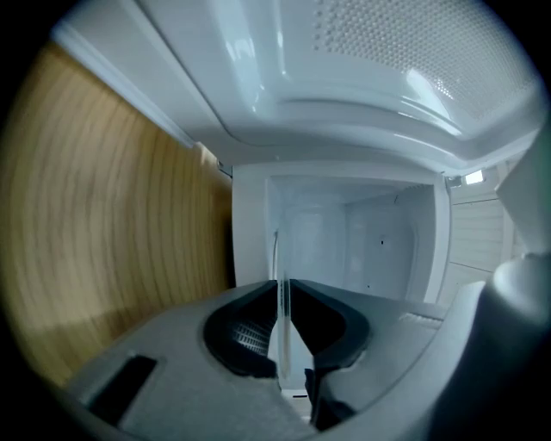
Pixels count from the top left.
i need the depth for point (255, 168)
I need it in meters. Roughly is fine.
0.10 m
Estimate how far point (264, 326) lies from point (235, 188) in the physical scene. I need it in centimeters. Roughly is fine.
10 cm
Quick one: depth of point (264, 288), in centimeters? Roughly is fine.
8 cm
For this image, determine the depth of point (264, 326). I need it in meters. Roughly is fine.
0.08 m
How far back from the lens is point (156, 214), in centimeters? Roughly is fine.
5 cm
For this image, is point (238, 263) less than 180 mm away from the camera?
yep
